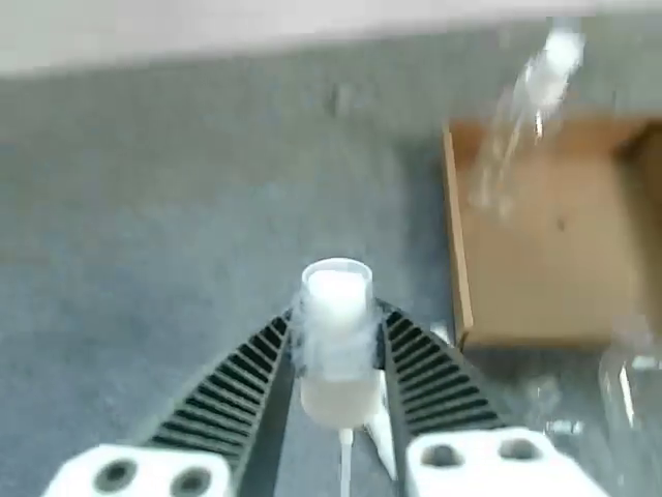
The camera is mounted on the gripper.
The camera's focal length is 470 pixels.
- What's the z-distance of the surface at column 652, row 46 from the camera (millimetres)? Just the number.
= 398
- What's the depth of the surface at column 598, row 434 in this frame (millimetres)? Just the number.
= 281
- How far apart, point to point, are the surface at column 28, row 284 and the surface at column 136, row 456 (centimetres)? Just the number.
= 36
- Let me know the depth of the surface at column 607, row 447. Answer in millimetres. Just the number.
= 277
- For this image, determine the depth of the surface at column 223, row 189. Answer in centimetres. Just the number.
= 38
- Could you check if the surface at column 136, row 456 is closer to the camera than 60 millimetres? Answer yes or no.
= No
